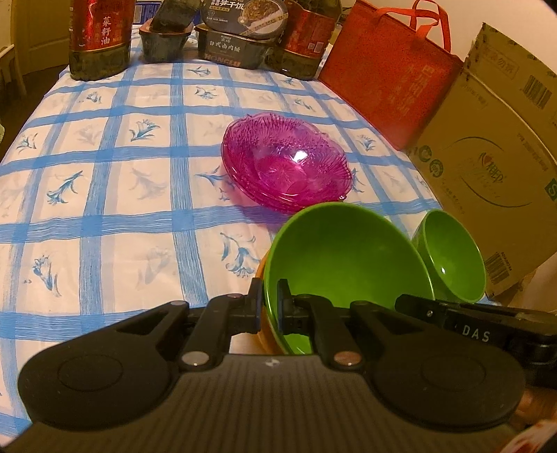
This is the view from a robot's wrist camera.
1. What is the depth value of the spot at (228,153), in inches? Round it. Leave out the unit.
13
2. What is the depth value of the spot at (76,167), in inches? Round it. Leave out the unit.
11
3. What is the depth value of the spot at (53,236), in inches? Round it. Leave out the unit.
9
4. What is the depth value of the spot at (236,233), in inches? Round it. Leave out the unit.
12
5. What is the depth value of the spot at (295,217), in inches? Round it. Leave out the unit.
7
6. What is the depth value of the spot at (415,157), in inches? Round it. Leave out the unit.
22
